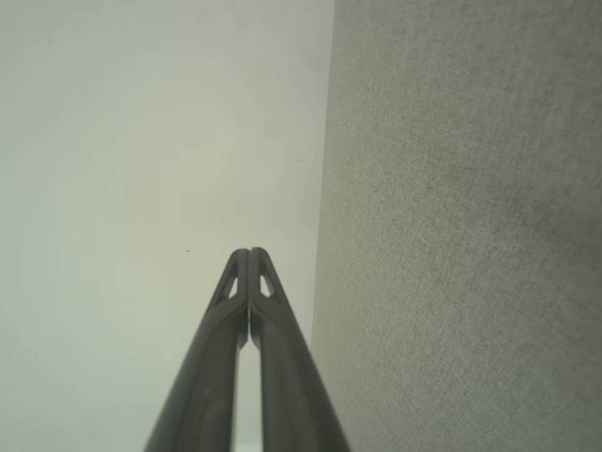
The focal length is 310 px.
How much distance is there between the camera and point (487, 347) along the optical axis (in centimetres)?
16.2

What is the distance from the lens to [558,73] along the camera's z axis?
12.7cm

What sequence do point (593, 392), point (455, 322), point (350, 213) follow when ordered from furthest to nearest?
point (350, 213) > point (455, 322) > point (593, 392)

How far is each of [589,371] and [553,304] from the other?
26mm

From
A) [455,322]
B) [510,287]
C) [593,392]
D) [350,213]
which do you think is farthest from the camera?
[350,213]

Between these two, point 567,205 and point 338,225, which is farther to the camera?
point 338,225

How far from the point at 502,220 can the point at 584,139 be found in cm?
4.4

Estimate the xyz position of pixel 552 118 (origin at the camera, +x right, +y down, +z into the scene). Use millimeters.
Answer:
(97, -41, 130)

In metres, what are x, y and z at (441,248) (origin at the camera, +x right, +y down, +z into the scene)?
(0.083, 0.014, 0.193)

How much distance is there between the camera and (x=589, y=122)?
0.387 ft

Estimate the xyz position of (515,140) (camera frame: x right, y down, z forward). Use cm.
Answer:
(9.3, -3.7, 14.6)

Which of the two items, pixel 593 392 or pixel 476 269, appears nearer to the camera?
pixel 593 392

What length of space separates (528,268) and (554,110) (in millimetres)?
64

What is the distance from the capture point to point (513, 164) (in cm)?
14.7

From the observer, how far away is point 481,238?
6.45 inches

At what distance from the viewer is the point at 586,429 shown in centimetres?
11.8

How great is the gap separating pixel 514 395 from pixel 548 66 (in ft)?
0.468

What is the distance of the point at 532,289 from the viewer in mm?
139

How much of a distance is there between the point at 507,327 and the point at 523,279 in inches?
1.01

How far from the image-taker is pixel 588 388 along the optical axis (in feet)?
0.387

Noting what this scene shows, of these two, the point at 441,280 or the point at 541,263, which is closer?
the point at 541,263

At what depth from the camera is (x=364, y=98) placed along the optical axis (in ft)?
0.976

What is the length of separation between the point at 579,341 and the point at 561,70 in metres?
0.102
